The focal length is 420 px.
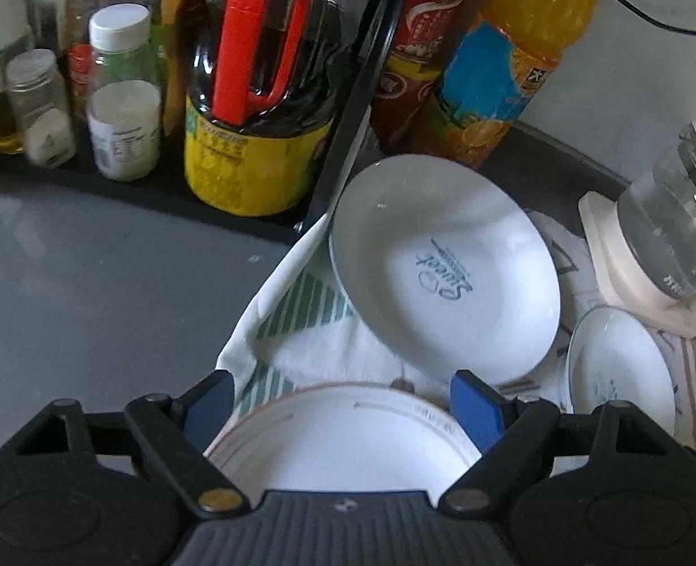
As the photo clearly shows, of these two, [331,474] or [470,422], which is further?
[331,474]

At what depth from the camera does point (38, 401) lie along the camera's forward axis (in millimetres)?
205

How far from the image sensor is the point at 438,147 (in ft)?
1.196

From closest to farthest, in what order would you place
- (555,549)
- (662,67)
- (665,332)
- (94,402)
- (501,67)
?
(555,549), (94,402), (501,67), (662,67), (665,332)

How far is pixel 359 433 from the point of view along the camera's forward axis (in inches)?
9.62

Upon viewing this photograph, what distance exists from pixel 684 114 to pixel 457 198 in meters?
0.321

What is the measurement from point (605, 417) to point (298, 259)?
0.209 metres

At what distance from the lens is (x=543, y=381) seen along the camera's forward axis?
320 mm

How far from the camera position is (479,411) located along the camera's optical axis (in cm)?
11.5

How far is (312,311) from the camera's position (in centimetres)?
28.7

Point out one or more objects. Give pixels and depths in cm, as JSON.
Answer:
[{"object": "bottles", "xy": [258, 84], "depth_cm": 20.6}, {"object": "kettle", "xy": [689, 232], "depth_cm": 30.4}, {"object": "rimmed plate", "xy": [349, 442], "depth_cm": 24.2}]

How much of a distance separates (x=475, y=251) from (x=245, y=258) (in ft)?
0.643

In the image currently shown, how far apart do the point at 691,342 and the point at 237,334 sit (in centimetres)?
55.6

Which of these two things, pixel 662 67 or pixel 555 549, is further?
pixel 662 67

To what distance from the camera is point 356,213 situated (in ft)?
1.013

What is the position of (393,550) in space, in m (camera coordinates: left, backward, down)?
(-0.006, -0.049, 0.036)

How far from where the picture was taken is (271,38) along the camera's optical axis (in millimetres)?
187

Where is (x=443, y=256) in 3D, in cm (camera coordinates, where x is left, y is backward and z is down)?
(-7.9, -34.3, -2.2)
